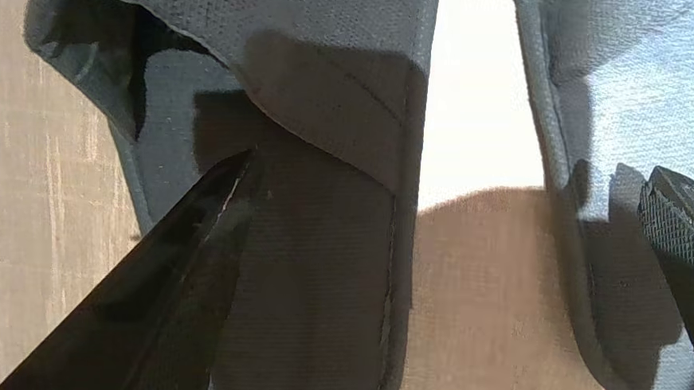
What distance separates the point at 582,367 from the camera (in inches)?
6.53

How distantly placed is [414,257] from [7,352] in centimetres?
13.7

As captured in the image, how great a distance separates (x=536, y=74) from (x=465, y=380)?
0.10 metres

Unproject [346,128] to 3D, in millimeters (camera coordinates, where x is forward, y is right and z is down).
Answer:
(150, 0, -19)

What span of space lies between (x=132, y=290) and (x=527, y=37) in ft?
0.41

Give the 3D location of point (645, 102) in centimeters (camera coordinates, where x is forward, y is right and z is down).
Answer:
(14.8, 9.2, -2.9)

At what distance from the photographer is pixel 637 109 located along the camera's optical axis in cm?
14.9

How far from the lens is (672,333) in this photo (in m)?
0.15

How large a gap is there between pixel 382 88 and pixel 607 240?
0.276 ft

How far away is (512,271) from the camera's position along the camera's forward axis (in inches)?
6.39

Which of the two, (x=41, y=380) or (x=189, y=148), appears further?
(x=189, y=148)

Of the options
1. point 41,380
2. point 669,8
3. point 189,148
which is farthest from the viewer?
point 189,148

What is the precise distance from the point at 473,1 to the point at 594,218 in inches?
2.98

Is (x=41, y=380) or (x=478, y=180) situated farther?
(x=478, y=180)

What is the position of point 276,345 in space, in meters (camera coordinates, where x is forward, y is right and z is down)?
(0.163, -0.021, 0.047)

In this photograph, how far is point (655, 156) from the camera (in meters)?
0.15

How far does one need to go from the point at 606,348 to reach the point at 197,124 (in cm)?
14.6

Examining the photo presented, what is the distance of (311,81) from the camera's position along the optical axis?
142 mm

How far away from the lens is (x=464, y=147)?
158mm

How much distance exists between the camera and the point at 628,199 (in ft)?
0.49

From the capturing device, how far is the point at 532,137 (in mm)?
155

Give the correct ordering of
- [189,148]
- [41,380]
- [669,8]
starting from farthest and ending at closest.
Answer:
[189,148] → [669,8] → [41,380]

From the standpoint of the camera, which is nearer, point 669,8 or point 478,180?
point 669,8
